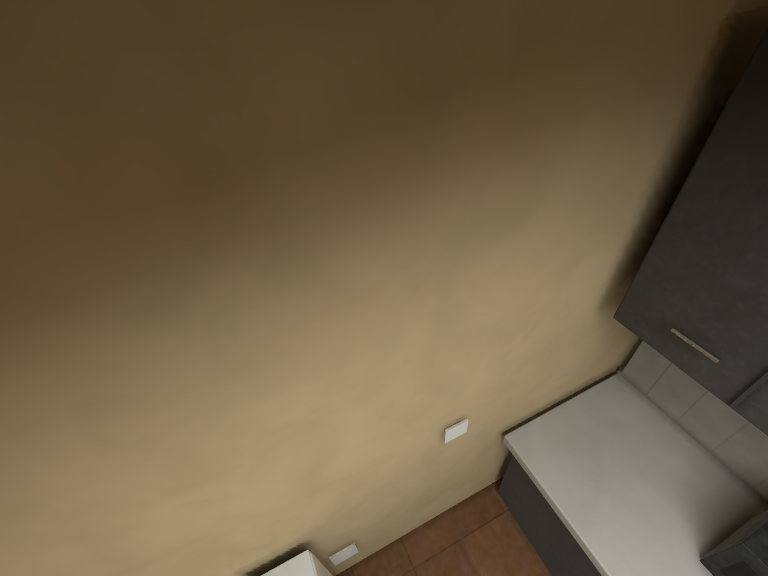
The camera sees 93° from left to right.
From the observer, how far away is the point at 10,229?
0.508m

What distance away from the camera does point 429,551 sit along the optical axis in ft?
7.812

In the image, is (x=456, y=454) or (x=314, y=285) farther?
(x=456, y=454)

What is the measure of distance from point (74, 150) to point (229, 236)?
0.233 meters

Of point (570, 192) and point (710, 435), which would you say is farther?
point (710, 435)

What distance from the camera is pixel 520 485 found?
7.099 ft

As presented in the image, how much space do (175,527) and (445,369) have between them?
1011 mm

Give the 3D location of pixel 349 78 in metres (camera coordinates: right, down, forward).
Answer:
(-0.055, -0.333, 0.580)

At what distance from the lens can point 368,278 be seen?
2.835 feet

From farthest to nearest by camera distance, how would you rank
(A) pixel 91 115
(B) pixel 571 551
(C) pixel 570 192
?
(B) pixel 571 551 > (C) pixel 570 192 > (A) pixel 91 115

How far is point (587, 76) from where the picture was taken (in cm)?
78.3

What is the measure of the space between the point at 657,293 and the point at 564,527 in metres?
1.364

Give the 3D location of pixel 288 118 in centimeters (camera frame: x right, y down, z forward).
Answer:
(-15.1, -26.8, 57.6)

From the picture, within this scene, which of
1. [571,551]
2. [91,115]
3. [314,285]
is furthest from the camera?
[571,551]

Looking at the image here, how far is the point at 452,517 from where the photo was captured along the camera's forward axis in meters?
2.511

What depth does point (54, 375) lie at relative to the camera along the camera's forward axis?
0.668 m

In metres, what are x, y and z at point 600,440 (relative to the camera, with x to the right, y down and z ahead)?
(1.136, 0.800, 1.911)

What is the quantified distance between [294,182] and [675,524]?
215.1 centimetres

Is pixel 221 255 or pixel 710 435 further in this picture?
pixel 710 435

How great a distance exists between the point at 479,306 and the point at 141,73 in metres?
0.974

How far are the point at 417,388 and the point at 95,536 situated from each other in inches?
40.07

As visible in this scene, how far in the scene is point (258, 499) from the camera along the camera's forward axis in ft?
4.212

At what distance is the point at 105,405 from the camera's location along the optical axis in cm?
75.8
